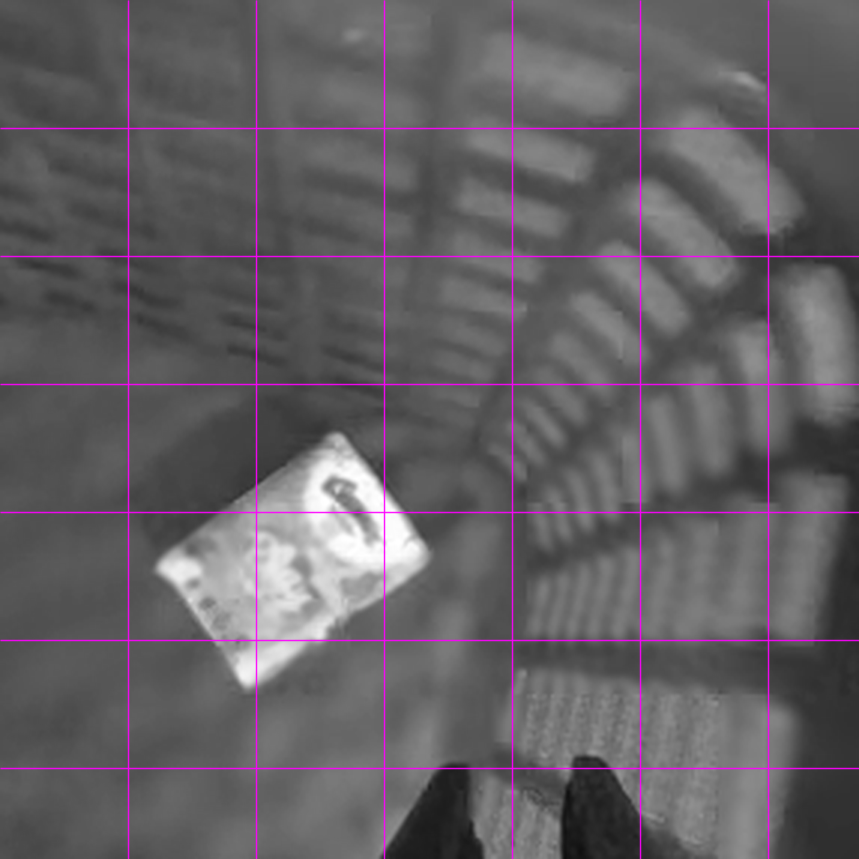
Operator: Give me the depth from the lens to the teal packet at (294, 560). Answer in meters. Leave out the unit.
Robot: 0.311
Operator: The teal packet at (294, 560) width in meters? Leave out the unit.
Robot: 0.051
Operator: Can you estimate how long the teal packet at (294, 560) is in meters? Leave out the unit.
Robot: 0.071
